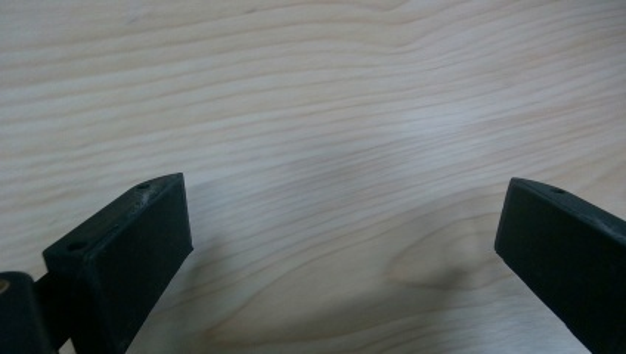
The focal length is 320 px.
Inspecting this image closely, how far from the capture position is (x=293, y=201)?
0.114 metres

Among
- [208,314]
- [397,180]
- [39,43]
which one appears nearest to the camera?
[208,314]

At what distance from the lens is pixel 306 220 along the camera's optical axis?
0.365 feet

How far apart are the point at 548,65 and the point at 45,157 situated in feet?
0.704

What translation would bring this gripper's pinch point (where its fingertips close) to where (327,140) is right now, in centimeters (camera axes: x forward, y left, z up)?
(1.2, 0.4, 2.2)

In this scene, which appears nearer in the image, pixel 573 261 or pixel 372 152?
pixel 573 261

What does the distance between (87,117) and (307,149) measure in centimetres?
8.9

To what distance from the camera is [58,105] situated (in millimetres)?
128

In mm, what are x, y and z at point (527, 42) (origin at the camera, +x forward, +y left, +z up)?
(152, -103, 65)

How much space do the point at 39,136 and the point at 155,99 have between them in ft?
0.146

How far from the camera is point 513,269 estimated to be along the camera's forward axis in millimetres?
87

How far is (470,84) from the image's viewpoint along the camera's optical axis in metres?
0.139

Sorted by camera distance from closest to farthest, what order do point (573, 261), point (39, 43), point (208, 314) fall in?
point (573, 261)
point (208, 314)
point (39, 43)

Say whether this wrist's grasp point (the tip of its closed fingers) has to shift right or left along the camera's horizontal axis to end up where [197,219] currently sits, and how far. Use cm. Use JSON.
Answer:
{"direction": "left", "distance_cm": 5.0}

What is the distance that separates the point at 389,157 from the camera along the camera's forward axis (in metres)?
0.123

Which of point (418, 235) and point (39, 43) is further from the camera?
point (39, 43)

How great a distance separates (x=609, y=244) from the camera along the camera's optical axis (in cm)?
6.2

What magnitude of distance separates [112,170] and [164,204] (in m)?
0.056

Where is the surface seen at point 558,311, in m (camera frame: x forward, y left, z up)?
(0.073, -0.057, -0.031)

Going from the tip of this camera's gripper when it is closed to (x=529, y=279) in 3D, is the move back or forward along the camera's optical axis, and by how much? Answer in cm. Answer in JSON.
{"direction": "back", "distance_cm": 3.3}

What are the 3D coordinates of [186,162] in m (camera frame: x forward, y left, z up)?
(0.119, 0.047, 0.005)

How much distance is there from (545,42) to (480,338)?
141 millimetres

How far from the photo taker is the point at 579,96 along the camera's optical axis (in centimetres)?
13.9

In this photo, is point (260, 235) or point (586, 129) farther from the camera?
point (586, 129)

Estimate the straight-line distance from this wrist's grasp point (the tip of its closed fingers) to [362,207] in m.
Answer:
0.009

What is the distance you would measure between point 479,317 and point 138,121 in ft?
0.461

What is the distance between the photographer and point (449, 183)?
0.119 metres
